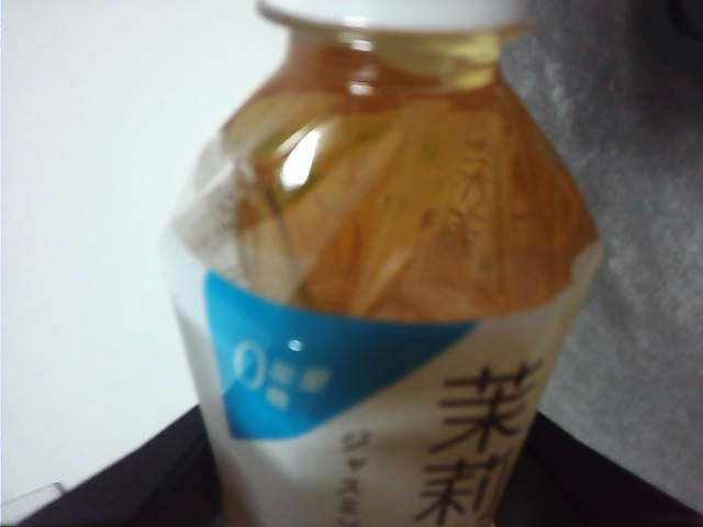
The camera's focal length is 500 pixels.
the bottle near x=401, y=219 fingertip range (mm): 163
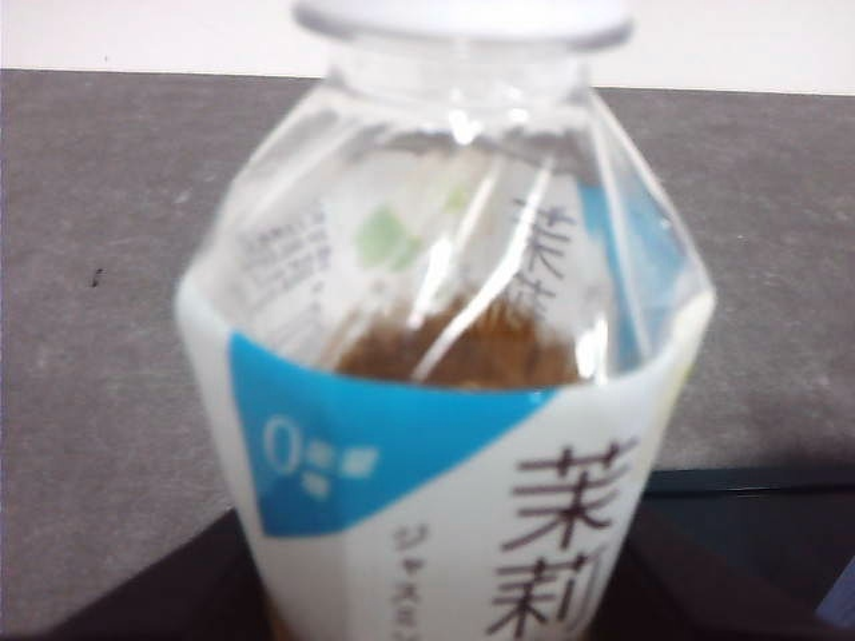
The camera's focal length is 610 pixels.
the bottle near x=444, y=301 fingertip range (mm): 103
